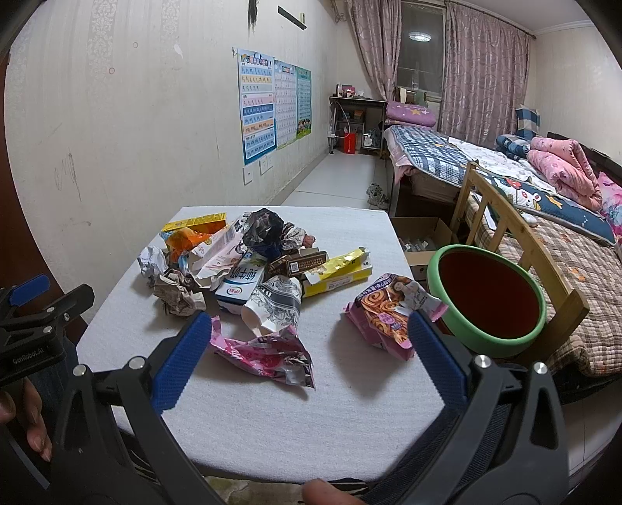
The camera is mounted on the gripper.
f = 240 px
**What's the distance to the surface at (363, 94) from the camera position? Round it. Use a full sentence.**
The surface at (363, 94) appears at a camera distance of 263 centimetres.

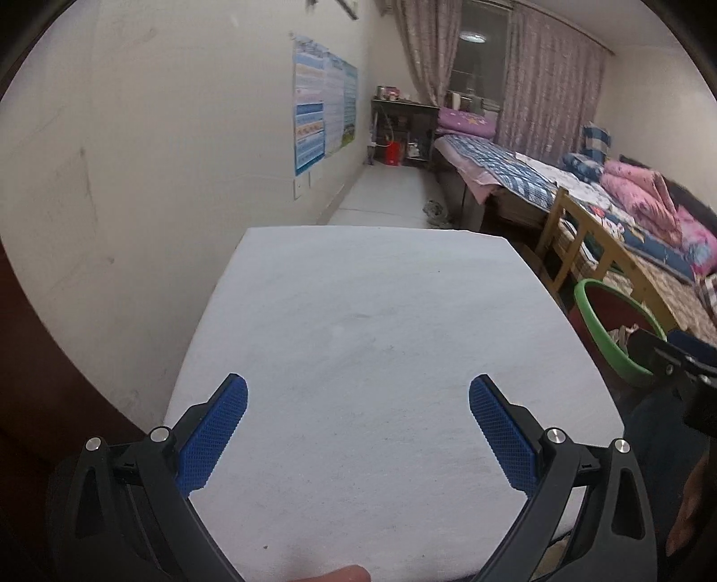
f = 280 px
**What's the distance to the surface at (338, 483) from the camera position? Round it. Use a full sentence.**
The surface at (338, 483) appears at a camera distance of 19 centimetres.

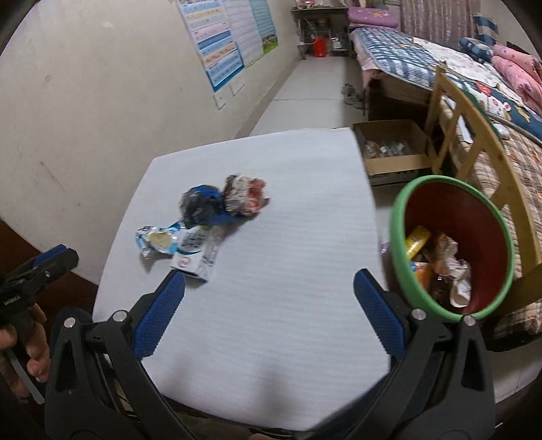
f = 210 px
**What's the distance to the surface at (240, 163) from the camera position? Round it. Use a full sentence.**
The surface at (240, 163) appears at a camera distance of 42 centimetres.

